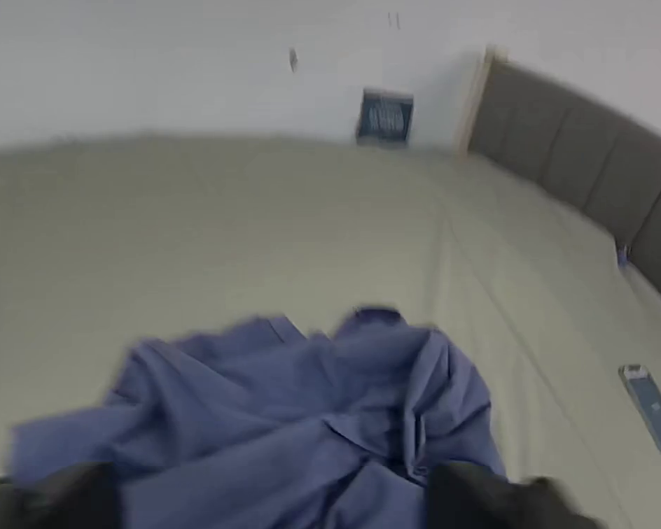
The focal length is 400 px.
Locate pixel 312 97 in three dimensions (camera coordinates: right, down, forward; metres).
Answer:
(-0.039, -0.460, 1.038)

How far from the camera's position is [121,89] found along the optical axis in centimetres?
83.6

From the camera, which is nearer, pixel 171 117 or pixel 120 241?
pixel 120 241

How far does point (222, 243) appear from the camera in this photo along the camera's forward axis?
65.4cm

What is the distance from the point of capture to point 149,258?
578mm

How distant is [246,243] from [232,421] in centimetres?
39.6

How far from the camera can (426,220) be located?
880 millimetres

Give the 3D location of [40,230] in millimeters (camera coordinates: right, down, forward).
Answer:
(-529, -71, 600)

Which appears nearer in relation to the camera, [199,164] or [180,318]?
[180,318]

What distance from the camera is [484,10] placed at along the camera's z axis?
3.505 feet

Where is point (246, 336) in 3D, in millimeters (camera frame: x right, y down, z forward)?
(-95, 82, 440)

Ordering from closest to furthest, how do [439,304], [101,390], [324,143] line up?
1. [101,390]
2. [439,304]
3. [324,143]

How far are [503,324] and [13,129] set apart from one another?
1.17m

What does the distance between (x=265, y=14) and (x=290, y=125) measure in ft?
1.03

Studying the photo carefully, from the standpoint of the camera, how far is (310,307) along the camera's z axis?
53.5cm

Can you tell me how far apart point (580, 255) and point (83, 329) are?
38.80 inches

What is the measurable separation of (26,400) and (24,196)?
636mm

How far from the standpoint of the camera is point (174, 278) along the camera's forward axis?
53.8 cm

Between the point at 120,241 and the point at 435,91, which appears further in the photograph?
the point at 435,91

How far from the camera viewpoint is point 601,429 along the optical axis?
0.42 m

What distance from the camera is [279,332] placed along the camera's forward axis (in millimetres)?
456

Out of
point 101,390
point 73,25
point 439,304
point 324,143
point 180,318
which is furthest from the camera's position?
point 324,143

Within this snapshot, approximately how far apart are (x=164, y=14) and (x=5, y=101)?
461 millimetres
